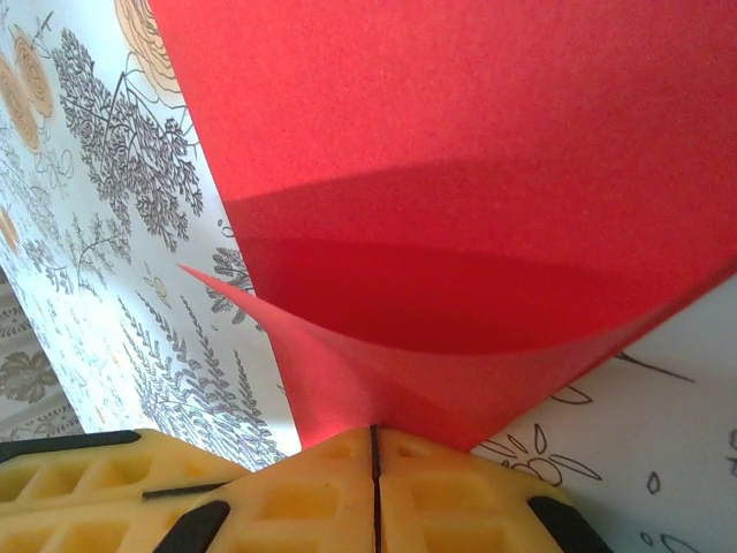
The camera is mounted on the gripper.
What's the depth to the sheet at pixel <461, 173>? 5.6 centimetres
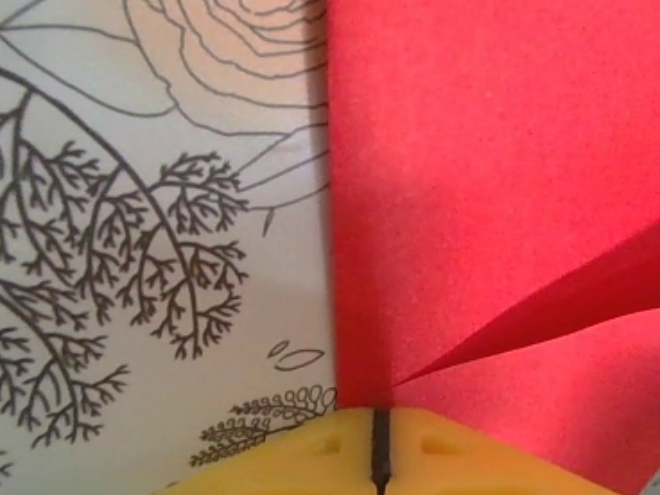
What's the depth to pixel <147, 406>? 7.9 centimetres
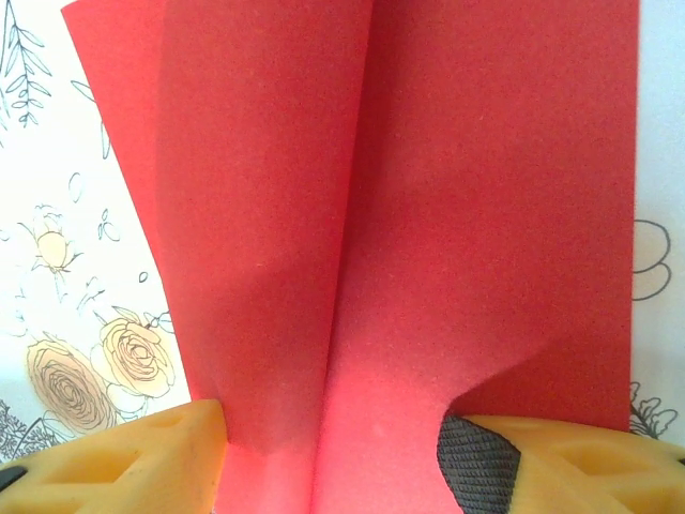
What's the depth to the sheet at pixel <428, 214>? 6.3 centimetres
